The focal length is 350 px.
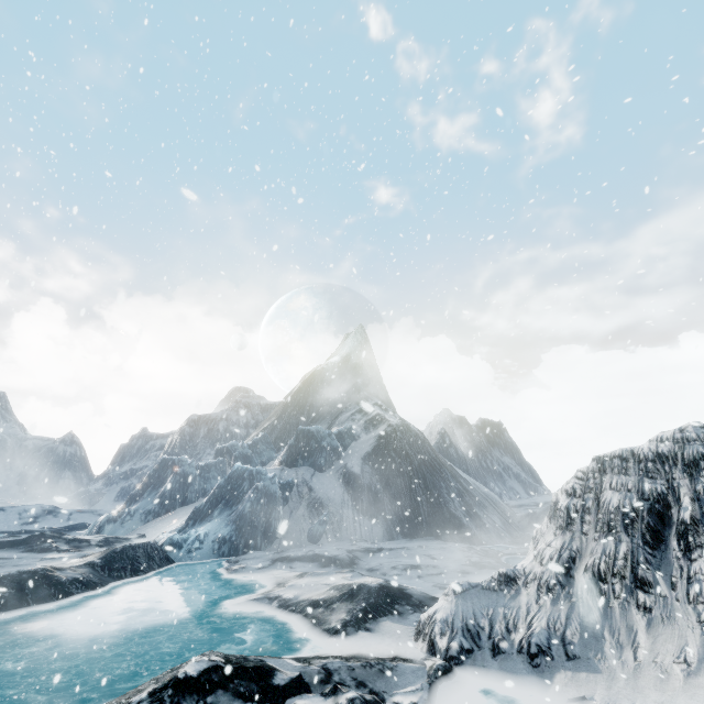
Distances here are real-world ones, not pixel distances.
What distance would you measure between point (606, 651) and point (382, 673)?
4.64 metres

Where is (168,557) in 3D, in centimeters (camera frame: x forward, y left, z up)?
(2012, 1047, -1173)

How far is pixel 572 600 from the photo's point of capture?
27.8ft

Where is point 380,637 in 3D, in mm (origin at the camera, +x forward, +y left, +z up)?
(9305, -741, -7546)

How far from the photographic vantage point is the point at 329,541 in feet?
81.2

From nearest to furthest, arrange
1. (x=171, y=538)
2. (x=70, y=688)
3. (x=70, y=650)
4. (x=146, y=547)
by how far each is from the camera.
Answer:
(x=70, y=688) < (x=70, y=650) < (x=146, y=547) < (x=171, y=538)

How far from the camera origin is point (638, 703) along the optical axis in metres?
6.11

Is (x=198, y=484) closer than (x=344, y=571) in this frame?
No

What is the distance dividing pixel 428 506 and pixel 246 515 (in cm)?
1450

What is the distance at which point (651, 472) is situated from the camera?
9562 mm

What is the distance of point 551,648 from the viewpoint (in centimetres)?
757

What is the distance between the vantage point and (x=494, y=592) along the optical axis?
9602 millimetres

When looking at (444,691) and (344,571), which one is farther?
(344,571)

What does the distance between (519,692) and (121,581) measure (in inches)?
667

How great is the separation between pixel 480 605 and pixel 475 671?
1833 mm

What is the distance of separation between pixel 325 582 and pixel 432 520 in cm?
1674

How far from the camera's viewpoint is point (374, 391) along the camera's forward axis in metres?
53.5

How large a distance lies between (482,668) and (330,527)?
1992cm

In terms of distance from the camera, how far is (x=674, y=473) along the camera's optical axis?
921 centimetres

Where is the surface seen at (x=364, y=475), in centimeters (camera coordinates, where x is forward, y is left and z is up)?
(3142, -113, -1105)

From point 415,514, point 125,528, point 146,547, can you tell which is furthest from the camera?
point 125,528

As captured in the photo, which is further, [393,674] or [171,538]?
[171,538]

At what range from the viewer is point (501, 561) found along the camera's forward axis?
1986cm
